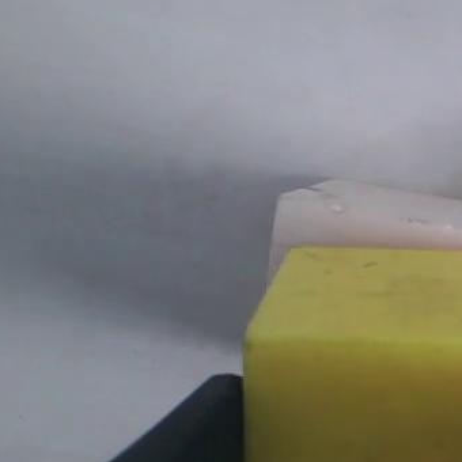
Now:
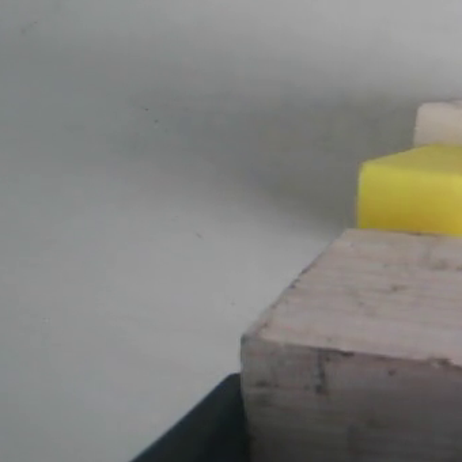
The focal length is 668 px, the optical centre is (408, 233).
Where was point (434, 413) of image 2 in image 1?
moved
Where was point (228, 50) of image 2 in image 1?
[18, 106]
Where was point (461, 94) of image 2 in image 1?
[315, 172]
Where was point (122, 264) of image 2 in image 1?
out of view
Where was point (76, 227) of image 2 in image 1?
out of view
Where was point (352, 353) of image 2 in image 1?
moved
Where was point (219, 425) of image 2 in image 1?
on the gripper
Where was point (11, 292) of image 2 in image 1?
out of view
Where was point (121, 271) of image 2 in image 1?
out of view
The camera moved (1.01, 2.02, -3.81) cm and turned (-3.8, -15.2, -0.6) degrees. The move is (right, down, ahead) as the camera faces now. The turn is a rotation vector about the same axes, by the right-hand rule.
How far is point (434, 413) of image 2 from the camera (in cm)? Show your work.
Match in image 1: it moved, so can't triangulate
Depth ≈ 9.0 cm
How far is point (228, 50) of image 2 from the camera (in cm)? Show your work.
Match in image 1: (18, 106)
Lens distortion: too large to triangulate
Depth ≈ 33.1 cm
